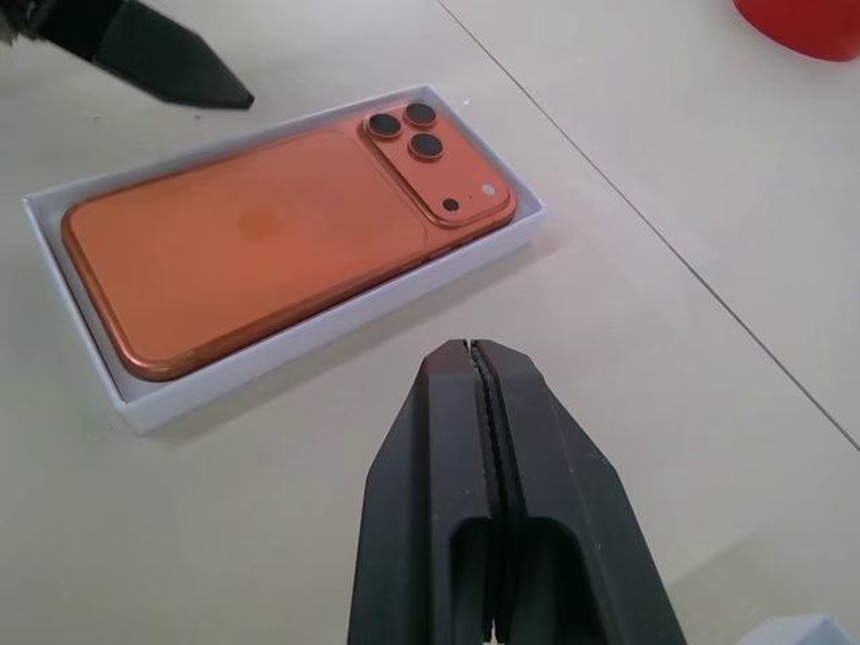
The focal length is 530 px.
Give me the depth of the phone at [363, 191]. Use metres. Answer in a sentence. In camera coordinates, the phone at [363, 191] has a depth of 0.215 m.
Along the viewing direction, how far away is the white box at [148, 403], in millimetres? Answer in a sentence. The camera is separated from the white box at [148, 403] by 163 mm.
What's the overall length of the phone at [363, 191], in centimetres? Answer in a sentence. The length of the phone at [363, 191] is about 16.5 cm.
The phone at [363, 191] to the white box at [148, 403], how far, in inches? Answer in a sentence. The estimated distance from the white box at [148, 403] to the phone at [363, 191] is 4.4 in.
